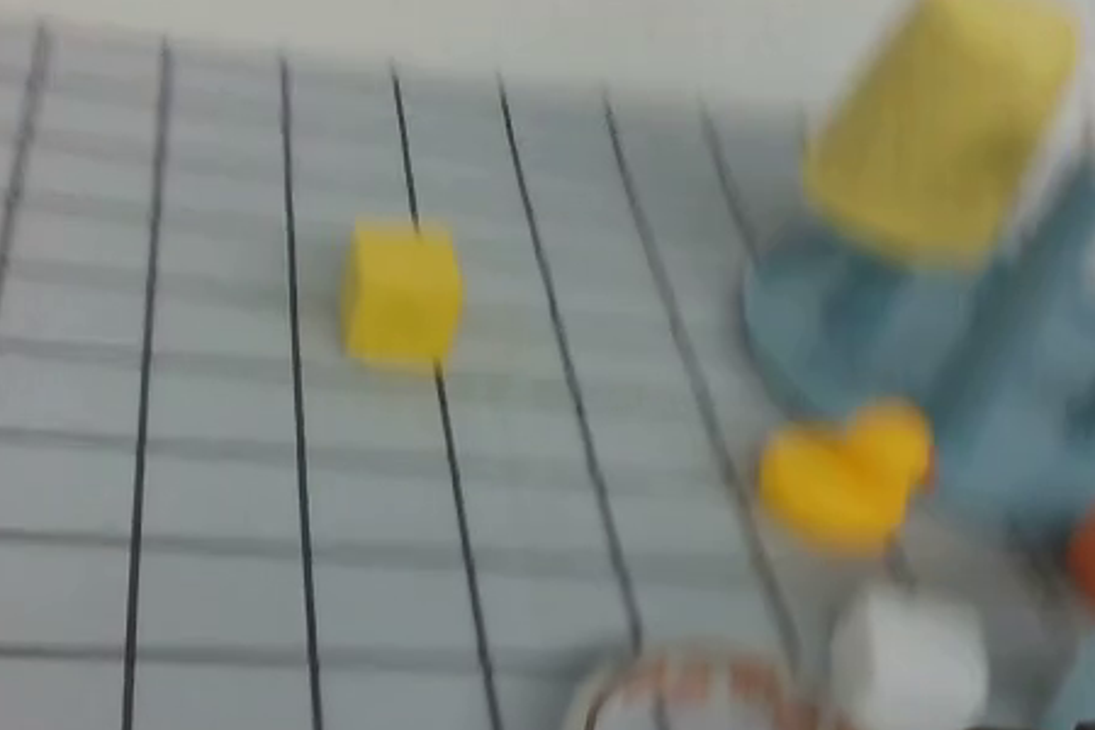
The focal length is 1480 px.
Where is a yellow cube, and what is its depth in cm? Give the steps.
Position in the image: (402, 298)
Edges: (395, 365), (408, 224)
Size in pixels = sqrt((408 - 395)^2 + (365 - 224)^2) = 142 px
True size: about 5.0 cm
Depth = focal length * true size / size in pixels = 1480 * 5.0 / 142 = 52.1 cm
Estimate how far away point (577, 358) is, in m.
0.531
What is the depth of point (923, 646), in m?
0.420
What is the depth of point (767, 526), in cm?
48.4
